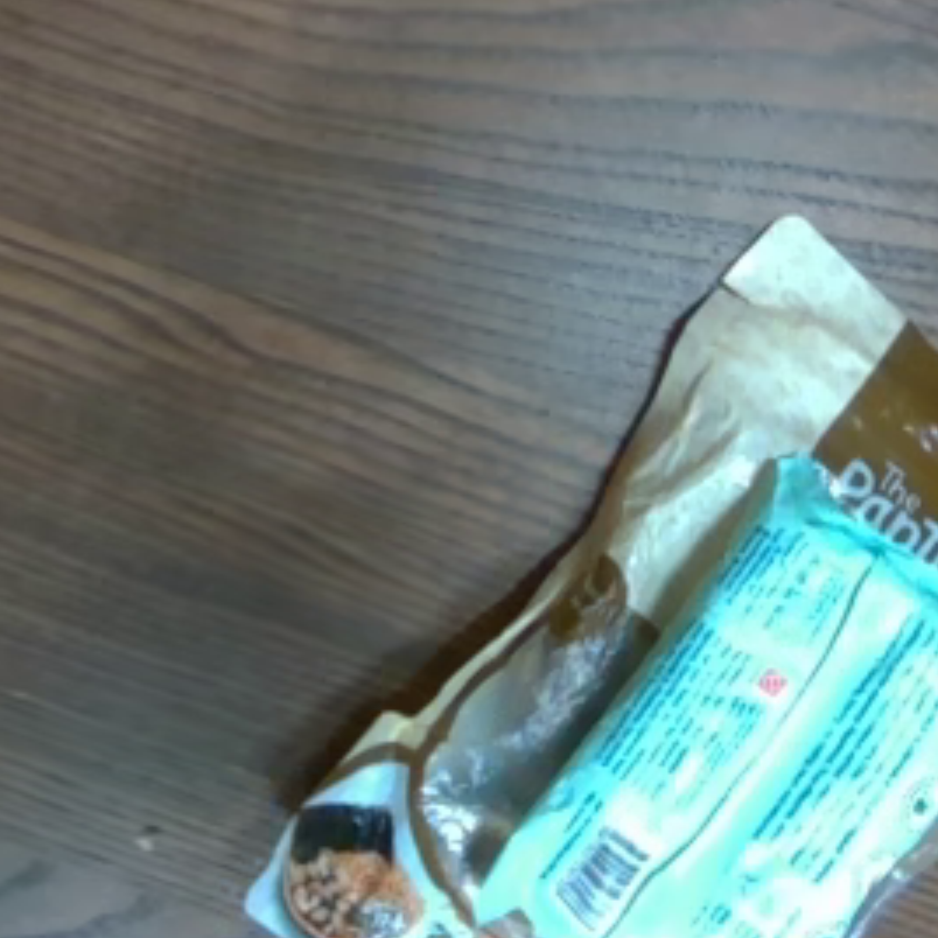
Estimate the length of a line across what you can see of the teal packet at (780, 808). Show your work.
Actual size ≈ 6.9 cm
Edge pixels: (621, 698), (883, 879)
Size in pixels = √((883 - 621)² + (879 - 698)²) = 318 px
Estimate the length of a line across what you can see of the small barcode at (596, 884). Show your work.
Actual size ≈ 2.1 cm
Edge pixels: (574, 916), (627, 842)
Size in pixels = √((627 - 574)² + (916 - 842)²) = 91 px
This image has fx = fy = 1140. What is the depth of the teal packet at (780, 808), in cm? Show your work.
Depth = focal length × actual size / size in pixels = 1140 × 6.9 / 318 = 24.7 cm
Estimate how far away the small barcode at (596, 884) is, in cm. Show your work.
Depth = focal length × actual size / size in pixels = 1140 × 2.1 / 91 = 26.3 cm
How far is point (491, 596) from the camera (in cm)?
30.4
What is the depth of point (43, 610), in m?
0.303
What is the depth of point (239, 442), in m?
0.300
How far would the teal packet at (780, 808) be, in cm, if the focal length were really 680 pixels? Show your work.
Depth = focal length × actual size / size in pixels = 680 × 6.9 / 318 = 14.8 cm
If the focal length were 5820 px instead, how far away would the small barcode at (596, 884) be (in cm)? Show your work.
Depth = focal length × actual size / size in pixels = 5820 × 2.1 / 91 = 134.3 cm
